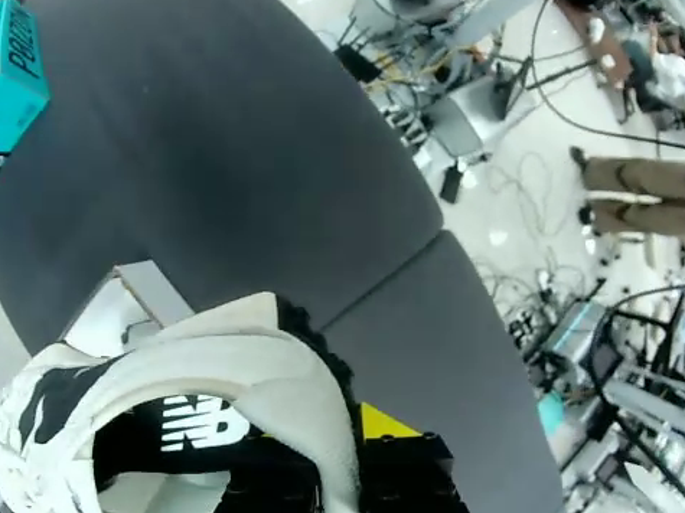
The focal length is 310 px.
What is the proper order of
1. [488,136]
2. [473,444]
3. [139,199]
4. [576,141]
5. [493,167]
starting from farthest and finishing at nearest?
[576,141]
[493,167]
[488,136]
[473,444]
[139,199]

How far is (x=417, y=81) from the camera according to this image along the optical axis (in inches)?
40.38

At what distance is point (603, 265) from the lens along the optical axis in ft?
5.179

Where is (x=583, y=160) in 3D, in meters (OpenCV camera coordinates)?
(1.592, -0.701, 1.496)

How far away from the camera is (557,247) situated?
1450mm

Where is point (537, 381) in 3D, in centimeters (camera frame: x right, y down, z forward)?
(109.5, 66.4, 134.4)

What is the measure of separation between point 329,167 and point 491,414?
1.731 ft

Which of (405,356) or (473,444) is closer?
(405,356)

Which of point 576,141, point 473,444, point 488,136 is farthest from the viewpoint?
point 576,141

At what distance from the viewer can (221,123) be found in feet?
1.184

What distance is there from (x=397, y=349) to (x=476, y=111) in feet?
3.007

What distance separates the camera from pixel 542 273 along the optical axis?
1428 mm

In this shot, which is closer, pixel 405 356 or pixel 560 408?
pixel 405 356

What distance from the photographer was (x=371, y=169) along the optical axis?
16.11 inches

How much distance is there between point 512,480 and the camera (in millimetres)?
527

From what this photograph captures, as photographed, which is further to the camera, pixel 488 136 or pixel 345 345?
pixel 488 136

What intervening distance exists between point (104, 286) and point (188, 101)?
0.875ft

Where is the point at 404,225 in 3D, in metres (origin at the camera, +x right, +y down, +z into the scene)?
(0.087, -0.045, 0.424)

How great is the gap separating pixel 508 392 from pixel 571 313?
1.331 meters

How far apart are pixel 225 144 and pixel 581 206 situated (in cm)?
203.7

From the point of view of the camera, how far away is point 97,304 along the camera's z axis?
0.912 feet

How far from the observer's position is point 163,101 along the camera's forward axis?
1.111 ft

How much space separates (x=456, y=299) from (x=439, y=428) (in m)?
0.238
